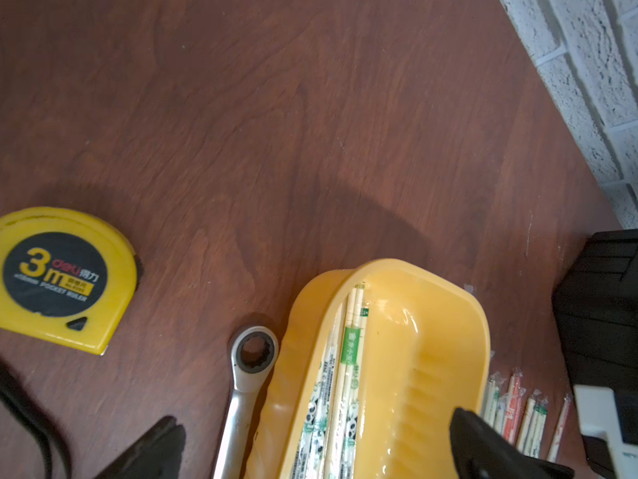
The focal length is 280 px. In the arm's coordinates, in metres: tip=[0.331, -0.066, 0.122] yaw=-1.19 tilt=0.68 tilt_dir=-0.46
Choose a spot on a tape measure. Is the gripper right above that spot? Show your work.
Tape measure: pixel (49, 273)
Going straight down, the gripper lands at: (241, 337)
Error right in the picture ≈ -0.086 m
Error up in the picture ≈ 0.043 m
Picture right, in the arm's axes = (cos(yaw), sin(yaw)) = (cos(-1.19), sin(-1.19)) = (0.372, -0.928)
Picture up, in the arm's axes = (-sin(yaw), cos(yaw)) = (0.928, 0.372)
Move = error right × picture right + error up × picture up = -0.086 × (0.372, -0.928) + 0.043 × (0.928, 0.372) = (0.008, 0.096) m
Target = tip + move = (0.331, -0.066) + (0.008, 0.096) = (0.339, 0.030) m
Distance to move = √(0.008² + 0.096²) = 0.096 m
Lined up (within 0.02 m)? 0.096 ≥ 0.02, so no
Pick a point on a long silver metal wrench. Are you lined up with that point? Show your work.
Long silver metal wrench: pixel (255, 351)
Going straight down, the gripper lands at: (241, 337)
Error right in the picture ≈ 0.011 m
Error up in the picture ≈ -0.013 m
Picture right, in the arm's axes = (cos(yaw), sin(yaw)) = (cos(-1.19), sin(-1.19)) = (0.372, -0.928)
Picture up, in the arm's axes = (-sin(yaw), cos(yaw)) = (0.928, 0.372)
Move = error right × picture right + error up × picture up = 0.011 × (0.372, -0.928) + (-0.013) × (0.928, 0.372) = (-0.008, -0.015) m
Target = tip + move = (0.331, -0.066) + (-0.008, -0.015) = (0.323, -0.081) m
Distance to move = √((-0.008)² + (-0.015)²) = 0.017 m
Lined up (within 0.02 m)? 0.017 < 0.02, so yes
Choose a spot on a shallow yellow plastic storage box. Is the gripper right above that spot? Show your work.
Shallow yellow plastic storage box: pixel (426, 349)
Going straight down, the gripper lands at: (241, 337)
Error right in the picture ≈ 0.167 m
Error up in the picture ≈ -0.036 m
Picture right, in the arm's axes = (cos(yaw), sin(yaw)) = (cos(-1.19), sin(-1.19)) = (0.372, -0.928)
Picture up, in the arm's axes = (-sin(yaw), cos(yaw)) = (0.928, 0.372)
Move = error right × picture right + error up × picture up = 0.167 × (0.372, -0.928) + (-0.036) × (0.928, 0.372) = (0.029, -0.168) m
Target = tip + move = (0.331, -0.066) + (0.029, -0.168) = (0.360, -0.234) m
Distance to move = √(0.029² + (-0.168)²) = 0.170 m
Lined up (within 0.02 m)? 0.170 ≥ 0.02, so no
